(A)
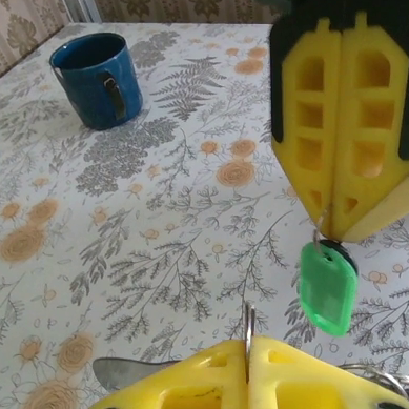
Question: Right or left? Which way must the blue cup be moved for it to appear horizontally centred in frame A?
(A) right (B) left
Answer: A

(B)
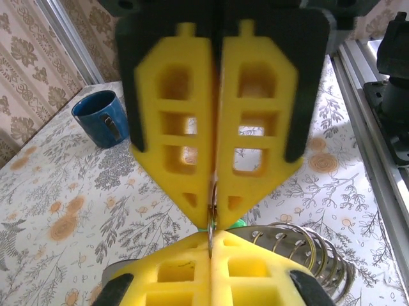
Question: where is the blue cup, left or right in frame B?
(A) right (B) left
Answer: B

